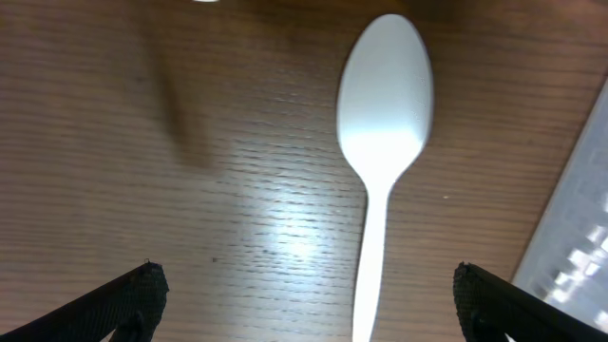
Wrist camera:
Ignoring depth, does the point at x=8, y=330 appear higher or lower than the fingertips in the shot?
Lower
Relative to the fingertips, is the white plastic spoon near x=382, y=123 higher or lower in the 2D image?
Higher
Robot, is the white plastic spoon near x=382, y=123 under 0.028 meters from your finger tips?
No
